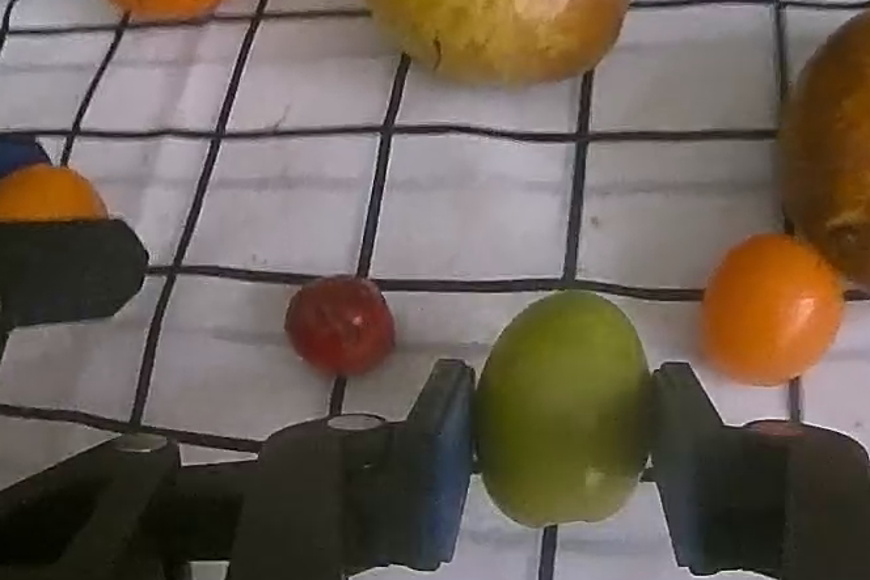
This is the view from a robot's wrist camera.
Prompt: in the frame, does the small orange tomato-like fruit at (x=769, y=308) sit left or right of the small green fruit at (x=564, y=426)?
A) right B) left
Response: A

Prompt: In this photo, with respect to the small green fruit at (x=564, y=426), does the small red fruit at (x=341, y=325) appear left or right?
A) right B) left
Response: B

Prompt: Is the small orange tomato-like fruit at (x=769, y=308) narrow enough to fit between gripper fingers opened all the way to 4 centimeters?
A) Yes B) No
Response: A

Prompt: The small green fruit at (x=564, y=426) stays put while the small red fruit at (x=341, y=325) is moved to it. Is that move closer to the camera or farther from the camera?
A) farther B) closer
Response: B

